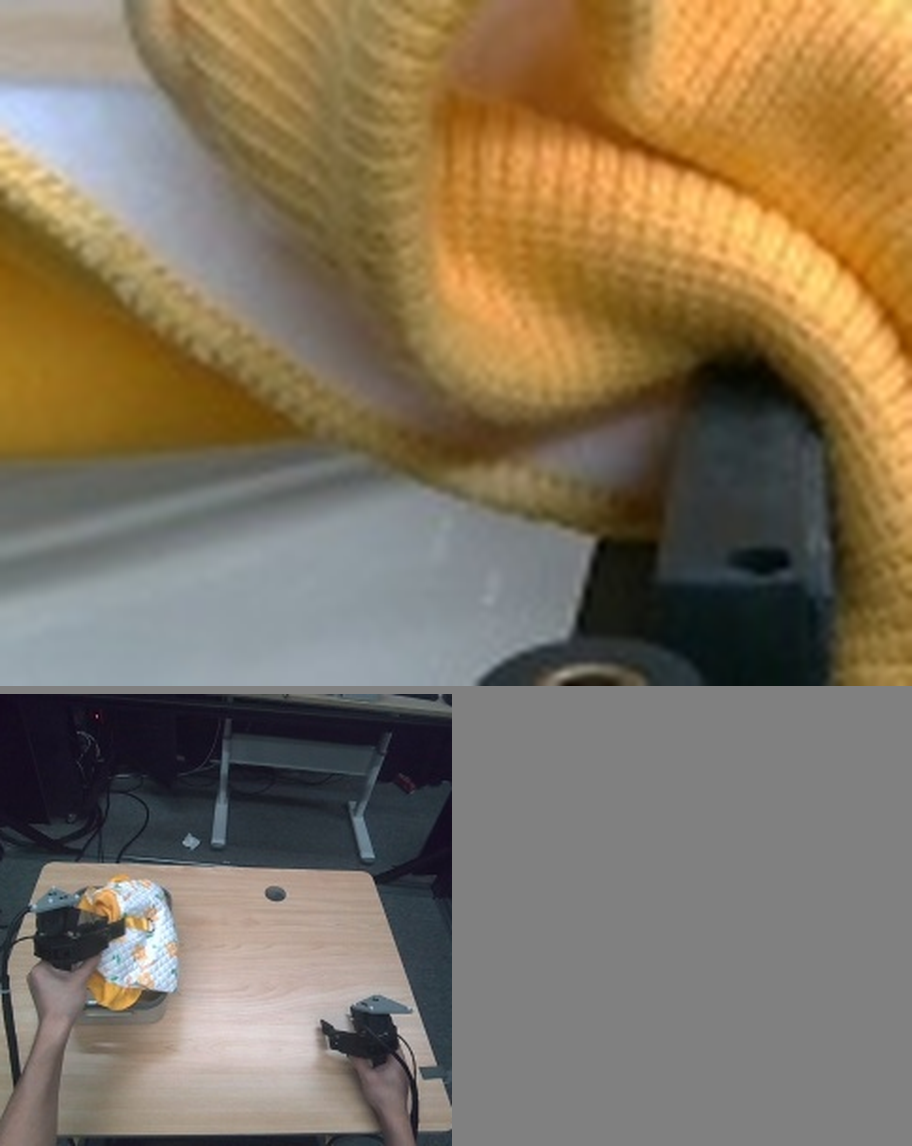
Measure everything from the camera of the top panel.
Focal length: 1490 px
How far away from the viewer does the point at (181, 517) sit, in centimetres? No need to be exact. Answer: 32 cm.
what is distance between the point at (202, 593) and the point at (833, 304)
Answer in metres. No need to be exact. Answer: 0.23 m.
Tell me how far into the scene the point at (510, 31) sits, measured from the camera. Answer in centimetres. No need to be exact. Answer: 9 cm.
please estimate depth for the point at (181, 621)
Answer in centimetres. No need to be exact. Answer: 30 cm.
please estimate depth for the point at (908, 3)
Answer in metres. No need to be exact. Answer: 0.08 m.
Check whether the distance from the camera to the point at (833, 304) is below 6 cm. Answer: No.
